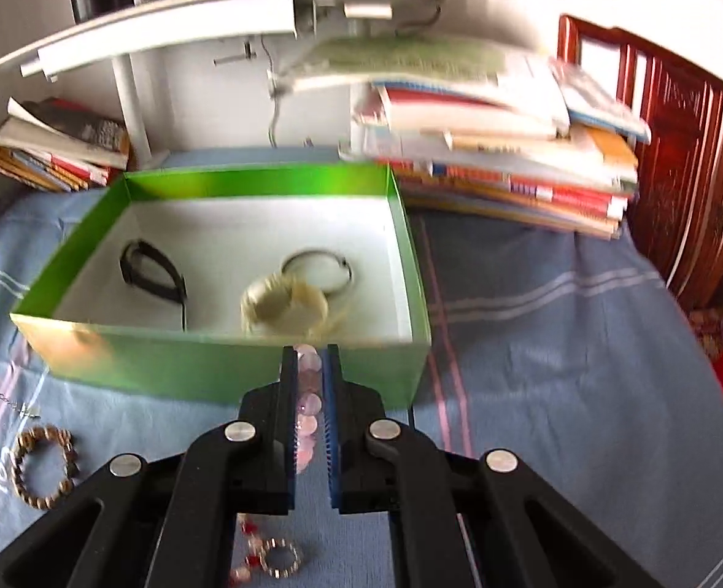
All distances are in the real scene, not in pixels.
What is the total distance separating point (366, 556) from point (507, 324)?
20.0cm

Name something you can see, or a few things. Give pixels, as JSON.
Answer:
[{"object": "carved wooden headboard", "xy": [717, 193]}, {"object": "brown wooden bracelet", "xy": [43, 466]}]

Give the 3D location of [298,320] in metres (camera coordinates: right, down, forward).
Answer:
(-0.044, 0.019, 0.263)

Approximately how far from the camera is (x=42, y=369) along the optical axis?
22.7 centimetres

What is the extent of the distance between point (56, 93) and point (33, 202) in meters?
0.227

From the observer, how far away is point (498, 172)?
1.100 ft

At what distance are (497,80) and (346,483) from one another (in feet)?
1.011

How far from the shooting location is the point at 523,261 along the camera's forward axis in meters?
0.335

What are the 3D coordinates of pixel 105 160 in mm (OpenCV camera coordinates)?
(-353, -183, 415)

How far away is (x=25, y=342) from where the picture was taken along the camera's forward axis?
240 millimetres

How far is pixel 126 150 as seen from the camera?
45.1 centimetres

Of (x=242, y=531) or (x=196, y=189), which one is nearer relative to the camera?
(x=242, y=531)

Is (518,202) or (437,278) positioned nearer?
(437,278)

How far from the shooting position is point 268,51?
1.502 ft

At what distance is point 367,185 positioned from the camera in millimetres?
343

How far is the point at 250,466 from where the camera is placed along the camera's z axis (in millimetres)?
71

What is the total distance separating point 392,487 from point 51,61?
0.390m

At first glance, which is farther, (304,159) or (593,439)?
(304,159)
